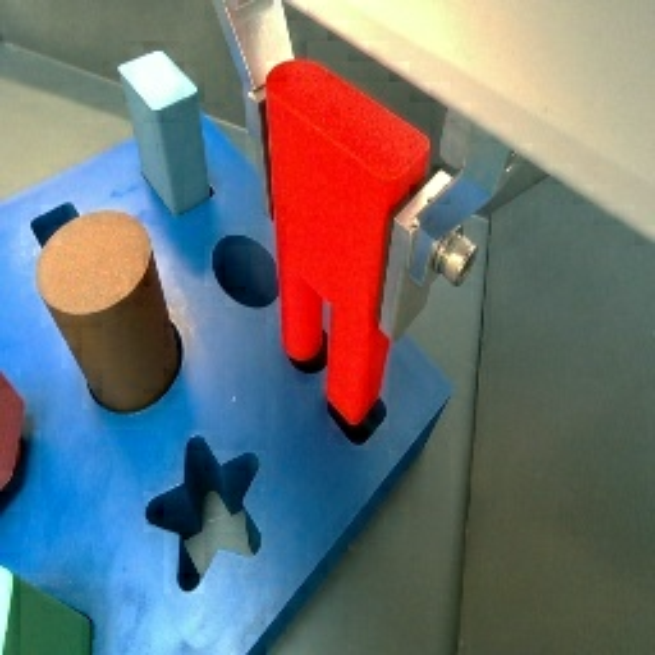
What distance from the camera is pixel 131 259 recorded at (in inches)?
5.88

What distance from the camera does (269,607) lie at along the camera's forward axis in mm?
145

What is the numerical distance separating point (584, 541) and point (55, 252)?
0.229 meters

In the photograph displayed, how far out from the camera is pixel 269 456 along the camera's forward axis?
0.561 feet

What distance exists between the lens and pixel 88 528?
15.1 cm

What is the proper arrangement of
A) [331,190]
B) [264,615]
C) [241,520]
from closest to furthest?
[331,190] → [264,615] → [241,520]

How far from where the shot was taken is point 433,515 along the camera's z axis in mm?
216

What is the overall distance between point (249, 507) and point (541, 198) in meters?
0.267

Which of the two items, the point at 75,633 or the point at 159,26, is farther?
the point at 159,26

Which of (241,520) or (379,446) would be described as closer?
(379,446)

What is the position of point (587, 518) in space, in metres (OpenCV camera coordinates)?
(0.115, 0.062, 0.170)

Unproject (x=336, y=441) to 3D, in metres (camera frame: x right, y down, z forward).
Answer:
(0.007, 0.038, 0.177)

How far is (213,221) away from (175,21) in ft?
0.606

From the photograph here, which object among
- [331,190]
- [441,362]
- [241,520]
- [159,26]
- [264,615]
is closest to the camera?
[331,190]

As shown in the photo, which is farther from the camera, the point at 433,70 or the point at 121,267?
the point at 121,267

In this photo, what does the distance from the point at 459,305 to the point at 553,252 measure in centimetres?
6.5

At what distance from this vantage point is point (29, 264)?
207mm

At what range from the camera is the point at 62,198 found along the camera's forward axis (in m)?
0.232

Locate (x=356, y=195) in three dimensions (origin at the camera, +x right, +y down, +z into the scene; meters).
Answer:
(0.010, -0.027, 0.107)

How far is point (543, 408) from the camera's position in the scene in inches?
8.26

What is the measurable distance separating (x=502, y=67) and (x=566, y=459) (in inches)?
6.62

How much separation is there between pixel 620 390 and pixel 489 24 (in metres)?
0.175

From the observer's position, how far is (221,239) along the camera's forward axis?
22.8 cm
